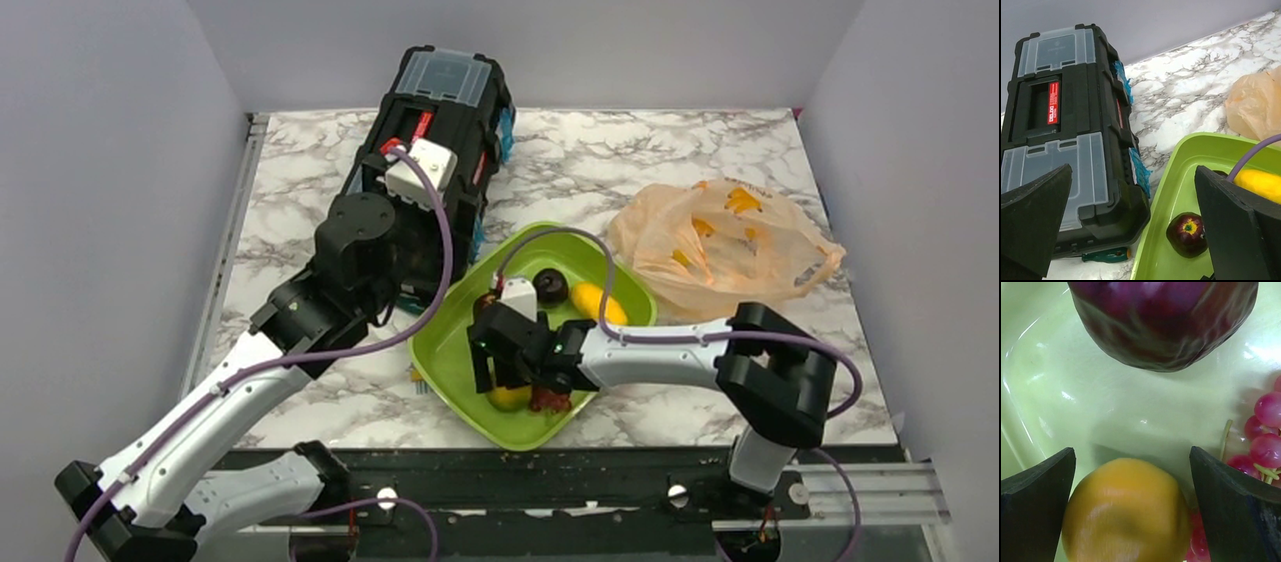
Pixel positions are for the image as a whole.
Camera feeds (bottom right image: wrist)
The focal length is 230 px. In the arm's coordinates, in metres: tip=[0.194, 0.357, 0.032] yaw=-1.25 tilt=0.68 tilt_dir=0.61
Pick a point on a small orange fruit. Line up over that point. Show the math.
Small orange fruit: at (1126, 512)
Spot straight below the gripper: (1132, 453)
Gap right in the image ≈ 0.008 m (measured in the arm's xy plane; from this camera angle, the point appears left of the landing spot)
Gap up in the image ≈ -0.015 m
Image right, in the arm's axes = (cos(yaw), sin(yaw)) = (cos(-1.25), sin(-1.25)) = (0.315, -0.949)
Image up, in the arm's axes = (-sin(yaw), cos(yaw)) = (0.949, 0.315)
Move = gap right × image right + gap up × image up = 0.008 × (0.315, -0.949) + (-0.015) × (0.949, 0.315) = (-0.012, -0.012) m
Goal = tip + move = (0.194, 0.357) + (-0.012, -0.012) = (0.182, 0.345) m
Length of the move = √((-0.012)² + (-0.012)²) = 0.017 m
Already lined up (within 0.02 m)? 0.017 < 0.02, so yes
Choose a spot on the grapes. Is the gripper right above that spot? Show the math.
Grapes: at (1280, 434)
Spot straight below the gripper: (1132, 453)
Gap right in the image ≈ 0.085 m
Gap up in the image ≈ 0.018 m
Image right, in the arm's axes = (cos(yaw), sin(yaw)) = (cos(-1.25), sin(-1.25)) = (0.315, -0.949)
Image up, in the arm's axes = (-sin(yaw), cos(yaw)) = (0.949, 0.315)
Move = gap right × image right + gap up × image up = 0.085 × (0.315, -0.949) + 0.018 × (0.949, 0.315) = (0.044, -0.075) m
Goal = tip + move = (0.194, 0.357) + (0.044, -0.075) = (0.238, 0.282) m
Length of the move = √(0.044² + (-0.075)²) = 0.087 m
Lined up (within 0.02 m)? 0.087 ≥ 0.02, so no
